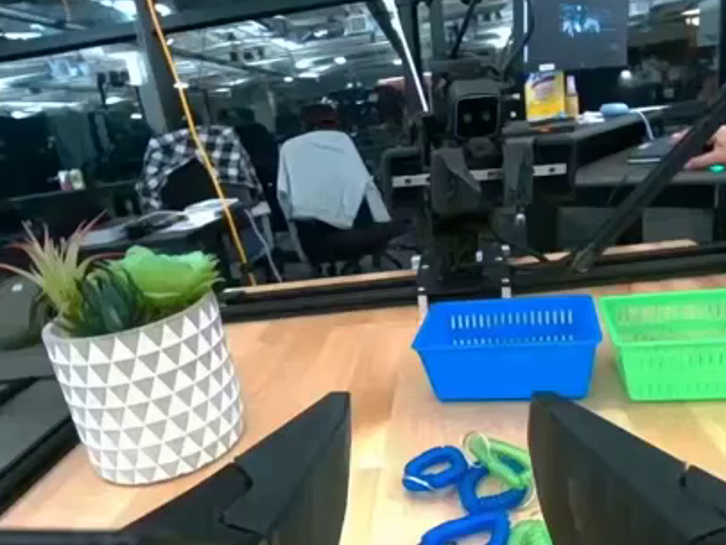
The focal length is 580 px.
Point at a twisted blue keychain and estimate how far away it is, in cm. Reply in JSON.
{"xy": [420, 481], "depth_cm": 38.5}
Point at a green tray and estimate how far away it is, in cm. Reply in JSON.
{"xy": [716, 345], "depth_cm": 42.1}
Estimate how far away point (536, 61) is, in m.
1.196
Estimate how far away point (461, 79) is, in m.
0.557
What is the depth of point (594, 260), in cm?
72.0
